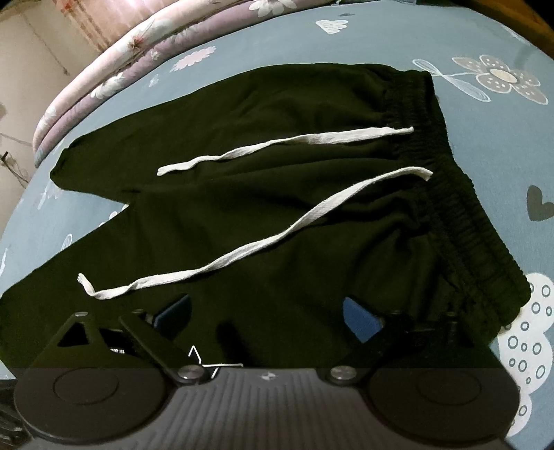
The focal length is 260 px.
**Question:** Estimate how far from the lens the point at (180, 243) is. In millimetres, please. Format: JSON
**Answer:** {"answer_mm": 213}

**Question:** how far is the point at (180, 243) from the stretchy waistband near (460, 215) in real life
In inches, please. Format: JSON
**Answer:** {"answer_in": 8.3}

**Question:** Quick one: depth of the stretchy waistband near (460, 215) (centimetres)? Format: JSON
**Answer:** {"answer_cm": 12.7}

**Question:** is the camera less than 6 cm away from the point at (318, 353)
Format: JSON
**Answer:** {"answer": false}

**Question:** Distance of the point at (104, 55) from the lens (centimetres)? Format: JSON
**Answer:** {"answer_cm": 67.3}

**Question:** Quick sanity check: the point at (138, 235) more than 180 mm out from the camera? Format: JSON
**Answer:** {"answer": true}

